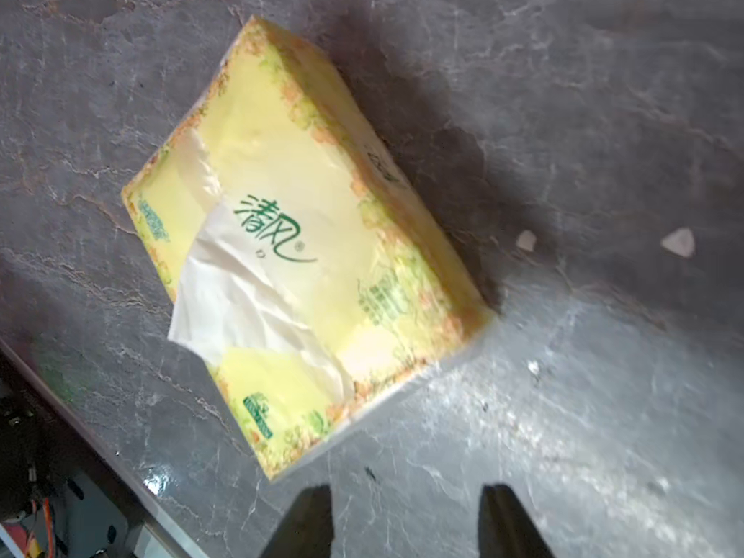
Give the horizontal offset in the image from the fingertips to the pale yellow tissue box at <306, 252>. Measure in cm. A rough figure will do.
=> Just about 3 cm left.
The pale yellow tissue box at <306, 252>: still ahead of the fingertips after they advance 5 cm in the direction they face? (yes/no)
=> yes
